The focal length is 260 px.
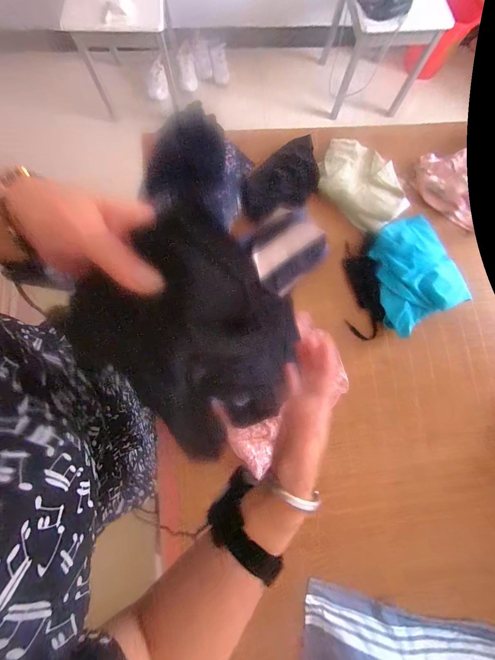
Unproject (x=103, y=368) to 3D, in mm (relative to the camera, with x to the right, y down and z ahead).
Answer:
(-212, 57, 375)

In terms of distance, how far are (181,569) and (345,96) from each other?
6.320 ft

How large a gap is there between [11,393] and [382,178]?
3.067ft

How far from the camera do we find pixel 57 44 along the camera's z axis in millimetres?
1528

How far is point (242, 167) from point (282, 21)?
153.7 centimetres

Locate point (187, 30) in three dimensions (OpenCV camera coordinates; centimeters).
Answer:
(-34.6, -172.0, 146.6)

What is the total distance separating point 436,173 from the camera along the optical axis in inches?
30.89

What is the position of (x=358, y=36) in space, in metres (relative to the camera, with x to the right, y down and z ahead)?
(0.509, -1.349, 1.171)

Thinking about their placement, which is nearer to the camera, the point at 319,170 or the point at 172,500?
the point at 172,500

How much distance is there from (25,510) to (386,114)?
6.946ft

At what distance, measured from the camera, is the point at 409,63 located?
1.232 meters

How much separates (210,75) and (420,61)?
1.066 m

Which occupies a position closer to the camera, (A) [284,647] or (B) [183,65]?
(A) [284,647]

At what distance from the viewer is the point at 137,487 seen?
0.422 m

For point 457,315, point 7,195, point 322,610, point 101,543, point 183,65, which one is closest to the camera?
point 7,195

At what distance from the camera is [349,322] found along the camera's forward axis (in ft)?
2.388

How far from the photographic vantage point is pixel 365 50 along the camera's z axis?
120.3 cm

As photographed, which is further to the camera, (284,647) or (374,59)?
(374,59)

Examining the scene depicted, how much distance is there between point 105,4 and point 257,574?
1.783 meters

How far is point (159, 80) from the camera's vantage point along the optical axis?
145.0 cm

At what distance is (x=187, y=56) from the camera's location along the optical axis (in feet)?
4.723

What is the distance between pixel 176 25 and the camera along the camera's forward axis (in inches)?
57.51

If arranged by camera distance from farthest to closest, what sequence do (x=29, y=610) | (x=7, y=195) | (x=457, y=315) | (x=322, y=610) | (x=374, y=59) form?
(x=374, y=59) → (x=457, y=315) → (x=322, y=610) → (x=7, y=195) → (x=29, y=610)
